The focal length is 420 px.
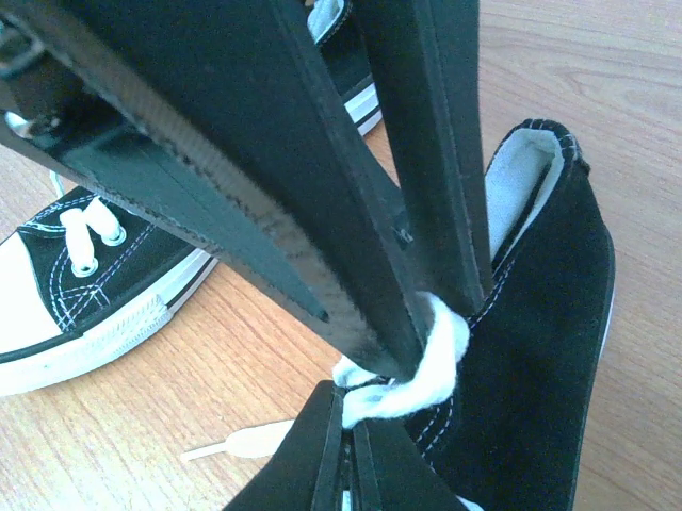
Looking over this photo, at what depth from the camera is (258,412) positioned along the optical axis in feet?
0.547

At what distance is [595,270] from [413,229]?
99 mm

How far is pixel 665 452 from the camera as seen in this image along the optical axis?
5.44 inches

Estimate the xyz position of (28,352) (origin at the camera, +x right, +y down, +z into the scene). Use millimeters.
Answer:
(-122, 38, 161)

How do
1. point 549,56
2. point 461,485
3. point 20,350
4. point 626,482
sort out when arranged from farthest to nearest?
point 549,56 > point 20,350 > point 626,482 > point 461,485

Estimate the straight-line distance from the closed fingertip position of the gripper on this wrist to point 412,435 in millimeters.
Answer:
18

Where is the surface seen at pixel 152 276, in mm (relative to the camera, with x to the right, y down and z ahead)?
(-80, 9, 176)

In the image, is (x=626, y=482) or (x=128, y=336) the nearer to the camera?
(x=626, y=482)

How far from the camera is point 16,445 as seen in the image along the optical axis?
17.6 centimetres

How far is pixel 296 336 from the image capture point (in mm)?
180

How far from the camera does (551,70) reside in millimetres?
234

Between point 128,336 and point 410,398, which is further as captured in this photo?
point 128,336

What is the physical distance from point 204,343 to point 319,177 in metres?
0.162

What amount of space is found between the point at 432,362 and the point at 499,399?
6.7cm

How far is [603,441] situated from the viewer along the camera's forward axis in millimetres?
143

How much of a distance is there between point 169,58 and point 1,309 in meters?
0.186

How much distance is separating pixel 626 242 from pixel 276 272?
173 mm

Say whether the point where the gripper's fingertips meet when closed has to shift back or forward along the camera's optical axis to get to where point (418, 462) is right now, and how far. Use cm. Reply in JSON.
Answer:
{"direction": "back", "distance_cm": 3.7}

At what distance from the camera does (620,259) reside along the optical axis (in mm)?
174

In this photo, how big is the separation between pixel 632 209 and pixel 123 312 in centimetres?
22.5

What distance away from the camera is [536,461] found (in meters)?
0.116

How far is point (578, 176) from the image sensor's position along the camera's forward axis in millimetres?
127

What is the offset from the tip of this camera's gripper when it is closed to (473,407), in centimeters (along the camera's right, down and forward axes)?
(3.8, 1.1, 2.8)

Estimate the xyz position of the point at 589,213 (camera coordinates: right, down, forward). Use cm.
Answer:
(8.3, -1.4, 13.9)

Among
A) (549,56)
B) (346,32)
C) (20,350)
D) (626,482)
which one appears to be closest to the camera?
(626,482)

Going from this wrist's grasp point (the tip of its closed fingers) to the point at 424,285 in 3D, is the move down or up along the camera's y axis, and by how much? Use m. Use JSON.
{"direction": "up", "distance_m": 0.028}

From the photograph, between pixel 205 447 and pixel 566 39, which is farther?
pixel 566 39
